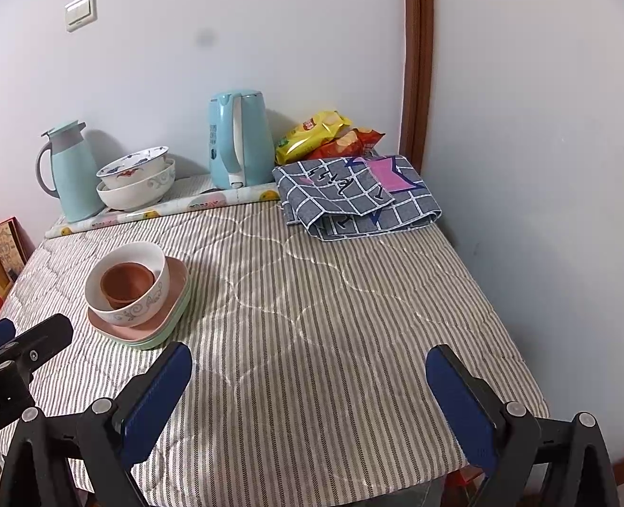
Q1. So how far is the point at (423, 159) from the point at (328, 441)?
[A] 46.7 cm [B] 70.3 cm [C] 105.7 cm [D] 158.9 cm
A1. [B] 70.3 cm

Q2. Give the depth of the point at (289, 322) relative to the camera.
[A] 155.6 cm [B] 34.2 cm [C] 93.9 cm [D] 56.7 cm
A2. [B] 34.2 cm

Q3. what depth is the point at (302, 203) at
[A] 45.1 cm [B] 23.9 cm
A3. [A] 45.1 cm

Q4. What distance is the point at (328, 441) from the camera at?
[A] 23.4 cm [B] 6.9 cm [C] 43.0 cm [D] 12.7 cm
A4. [A] 23.4 cm

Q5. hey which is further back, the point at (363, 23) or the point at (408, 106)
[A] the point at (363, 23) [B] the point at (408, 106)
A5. [B] the point at (408, 106)

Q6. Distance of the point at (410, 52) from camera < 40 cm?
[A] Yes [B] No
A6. [B] No

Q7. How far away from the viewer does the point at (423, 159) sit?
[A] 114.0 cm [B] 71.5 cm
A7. [B] 71.5 cm

